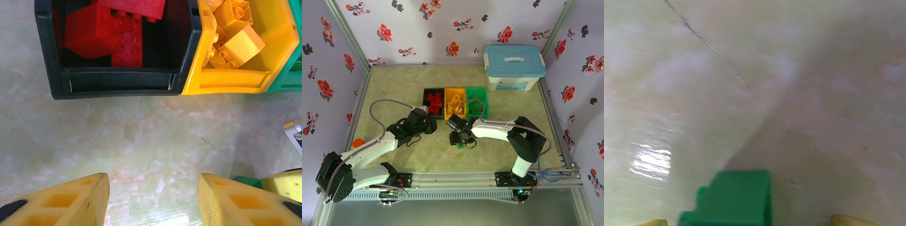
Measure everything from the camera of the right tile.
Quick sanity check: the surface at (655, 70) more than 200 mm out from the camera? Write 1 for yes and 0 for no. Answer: 0
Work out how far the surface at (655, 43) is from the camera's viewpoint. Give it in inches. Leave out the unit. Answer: 3.4
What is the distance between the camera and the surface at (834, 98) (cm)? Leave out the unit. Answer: 8.4
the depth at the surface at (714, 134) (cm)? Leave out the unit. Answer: 9.1
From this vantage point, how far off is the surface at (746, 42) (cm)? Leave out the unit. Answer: 8.4
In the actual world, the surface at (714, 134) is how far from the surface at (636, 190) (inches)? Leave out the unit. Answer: 1.6
